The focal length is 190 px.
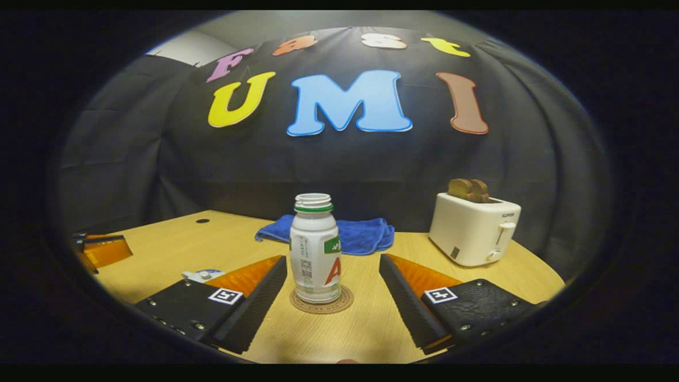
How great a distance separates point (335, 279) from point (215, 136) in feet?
2.450

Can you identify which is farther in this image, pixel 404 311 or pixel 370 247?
pixel 370 247

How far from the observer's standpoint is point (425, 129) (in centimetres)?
45.6

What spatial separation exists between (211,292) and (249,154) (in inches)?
24.08

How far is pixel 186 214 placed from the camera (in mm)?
641

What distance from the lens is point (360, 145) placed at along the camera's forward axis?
50.2cm

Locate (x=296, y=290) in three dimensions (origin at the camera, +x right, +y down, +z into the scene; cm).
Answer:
(-5.2, 13.9, 20.2)

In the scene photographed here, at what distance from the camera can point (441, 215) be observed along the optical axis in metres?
0.375

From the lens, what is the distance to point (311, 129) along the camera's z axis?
526 mm

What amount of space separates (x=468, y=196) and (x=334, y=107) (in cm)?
43.0

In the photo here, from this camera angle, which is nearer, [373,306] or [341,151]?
[373,306]

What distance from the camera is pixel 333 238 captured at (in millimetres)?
188

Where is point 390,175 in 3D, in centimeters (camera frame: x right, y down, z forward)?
(13.6, -4.7, 49.7)

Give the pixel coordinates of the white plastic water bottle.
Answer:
(314,248)

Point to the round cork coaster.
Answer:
(322,308)

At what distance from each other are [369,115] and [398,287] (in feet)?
1.615

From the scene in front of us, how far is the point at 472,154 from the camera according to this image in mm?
431

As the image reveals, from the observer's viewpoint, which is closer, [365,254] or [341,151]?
[365,254]

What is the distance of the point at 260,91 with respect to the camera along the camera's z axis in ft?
1.834
